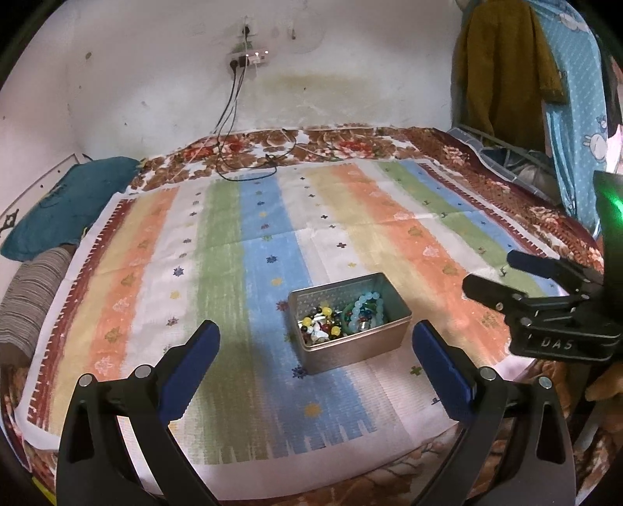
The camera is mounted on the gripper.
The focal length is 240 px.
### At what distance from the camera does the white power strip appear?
The estimated depth of the white power strip from the camera is 27.3 in.

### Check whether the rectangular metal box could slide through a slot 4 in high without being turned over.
Yes

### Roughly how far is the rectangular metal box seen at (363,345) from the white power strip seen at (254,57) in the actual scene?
The distance from the rectangular metal box seen at (363,345) to the white power strip seen at (254,57) is 41.4 in.

